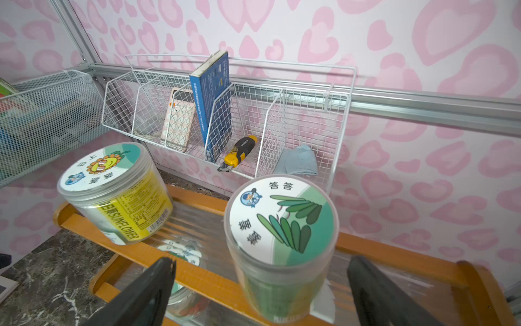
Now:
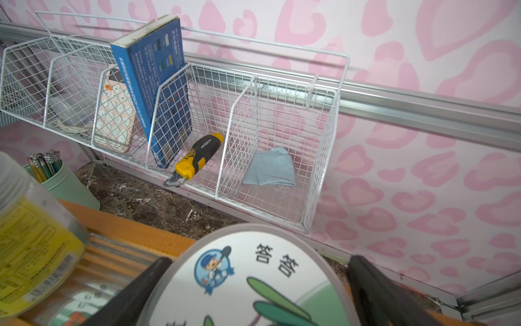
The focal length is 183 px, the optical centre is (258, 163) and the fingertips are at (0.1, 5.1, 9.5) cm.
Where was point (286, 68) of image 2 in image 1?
[308, 80]
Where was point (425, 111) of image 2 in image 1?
[431, 107]
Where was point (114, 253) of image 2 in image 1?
[187, 215]
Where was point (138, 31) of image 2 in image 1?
[204, 65]
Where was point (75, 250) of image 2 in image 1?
[168, 207]
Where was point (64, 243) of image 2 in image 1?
[164, 200]
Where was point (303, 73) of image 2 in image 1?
[321, 83]
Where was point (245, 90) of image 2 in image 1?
[276, 99]
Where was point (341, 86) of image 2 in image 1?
[353, 91]
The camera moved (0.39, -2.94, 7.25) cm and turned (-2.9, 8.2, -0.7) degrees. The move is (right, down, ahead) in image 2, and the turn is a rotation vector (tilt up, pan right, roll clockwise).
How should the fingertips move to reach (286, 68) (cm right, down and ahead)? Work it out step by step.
Same point in image 1: (308, 80)
Lens distortion: small
With the camera's turn undone = (308, 80) rotated by (2.9, -8.2, 0.7) degrees = (283, 72)
Disparity in y = 72 - 68 = 4 px, too small to triangulate
Depth ≈ 26.9 cm
Right of the camera ≈ 4.1 cm
Down from the camera ≈ -13.1 cm
Offset = (right, down, depth) - fingertips = (4.1, -13.1, 26.9) - (0.1, 5.1, 9.5) = (4.0, -18.2, 17.4) cm
Is that point where the fingertips would close? no
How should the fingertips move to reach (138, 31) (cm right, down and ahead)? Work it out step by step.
Same point in image 1: (204, 65)
Lens distortion: small
With the camera's turn undone = (204, 65) rotated by (2.9, -8.2, 0.7) degrees = (173, 46)
Disparity in x = 173 - 138 = 35 px
Pixels from centre = 173 - 258 = -85 px
Depth = (focal length · move right - pixels from centre · move ahead) / disparity = (183 · 0.39 - (-85) · 7.25) / 35 = (71.37 - (-616.25)) / 35 = 687.62 / 35 = 19.6 cm
Right of the camera ≈ -13.0 cm
Down from the camera ≈ -13.2 cm
Offset = (right, down, depth) - fingertips = (-13.0, -13.2, 19.6) - (0.1, 5.1, 9.5) = (-13.1, -18.3, 10.1) cm
Is that point where the fingertips would close? no
